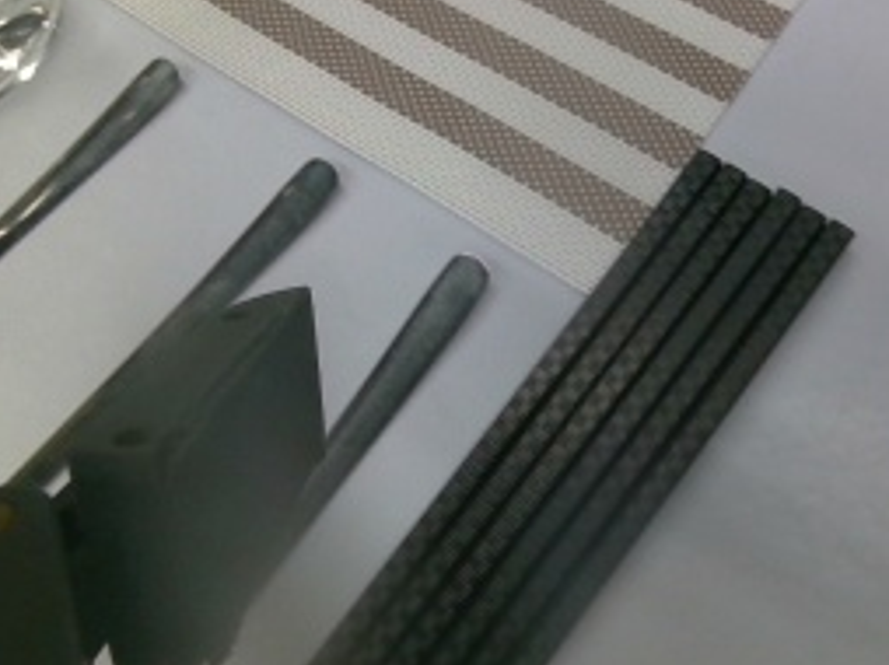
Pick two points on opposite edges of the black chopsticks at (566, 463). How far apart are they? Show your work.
Actual size ≈ 3.4 cm
Edges: (502, 414), (646, 524)
Size in pixels = √((646 - 502)² + (524 - 414)²) = 181 px
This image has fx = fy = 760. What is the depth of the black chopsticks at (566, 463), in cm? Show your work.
Depth = focal length · actual size / size in pixels = 760 · 3.4 / 181 = 14.3 cm
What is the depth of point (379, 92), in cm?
18.4
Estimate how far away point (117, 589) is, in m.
0.06
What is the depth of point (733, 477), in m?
0.14
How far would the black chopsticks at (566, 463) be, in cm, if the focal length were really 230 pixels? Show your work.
Depth = focal length · actual size / size in pixels = 230 · 3.4 / 181 = 4.3 cm
